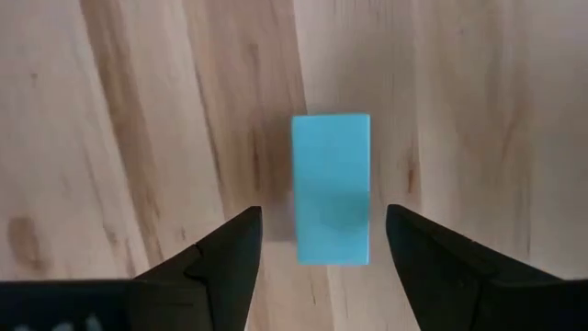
Input: Hey, how wide's the light blue rectangular block?
Output: 0.030 m.
Input: Guess the length of the light blue rectangular block.
Output: 0.061 m.
